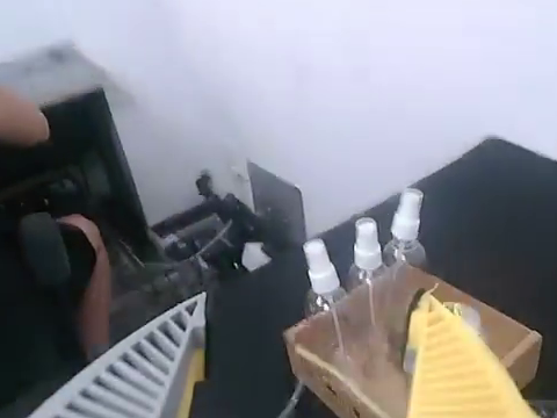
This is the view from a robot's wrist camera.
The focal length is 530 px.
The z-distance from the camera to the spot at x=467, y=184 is 0.79 m.
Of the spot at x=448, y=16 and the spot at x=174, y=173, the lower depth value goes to the spot at x=448, y=16.
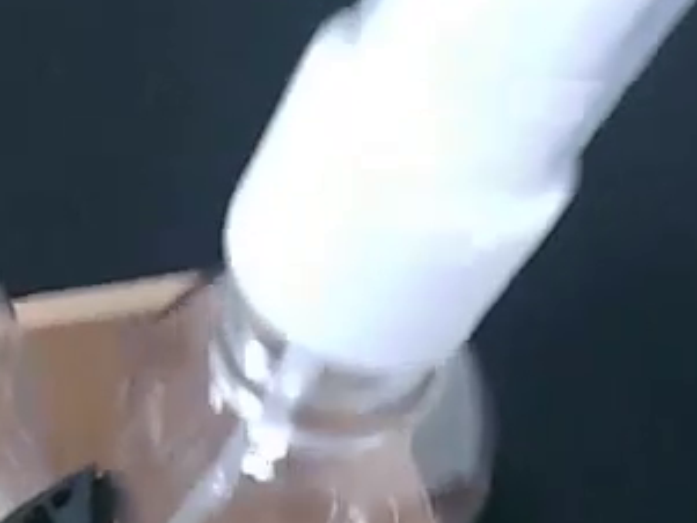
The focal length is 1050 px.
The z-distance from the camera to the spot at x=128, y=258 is 0.22 m.
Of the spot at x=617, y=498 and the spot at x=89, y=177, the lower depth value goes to the spot at x=617, y=498.
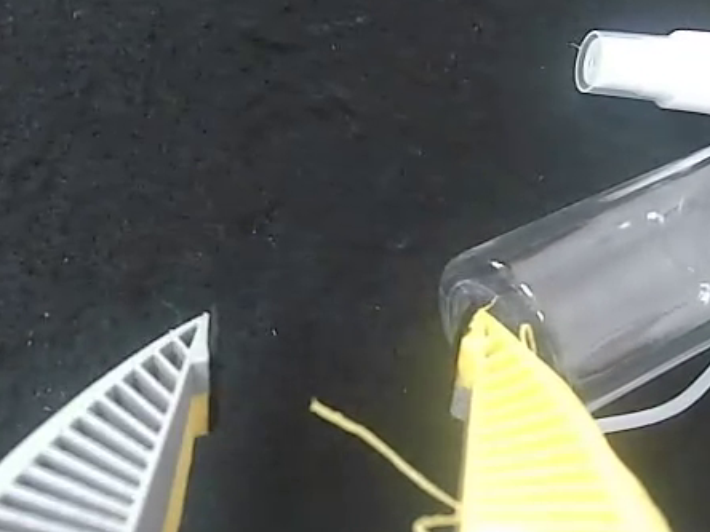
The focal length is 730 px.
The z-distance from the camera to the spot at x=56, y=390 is 0.15 m.
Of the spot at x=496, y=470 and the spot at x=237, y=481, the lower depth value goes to the spot at x=496, y=470.
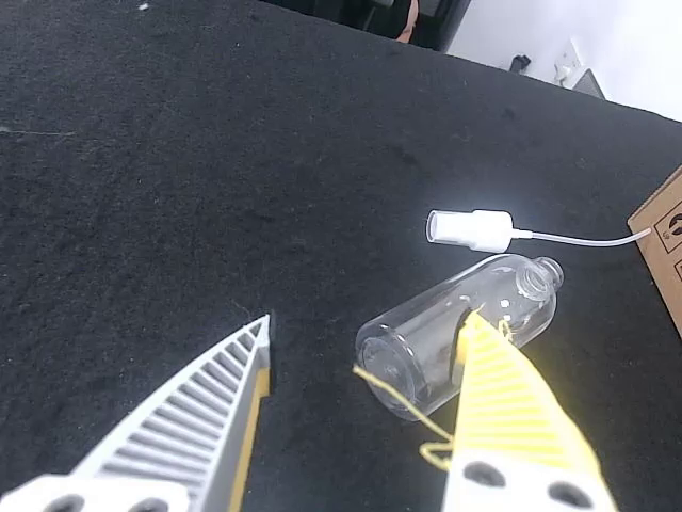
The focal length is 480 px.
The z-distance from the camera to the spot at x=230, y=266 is 0.23 m.
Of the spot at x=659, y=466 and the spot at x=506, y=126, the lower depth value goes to the spot at x=659, y=466.
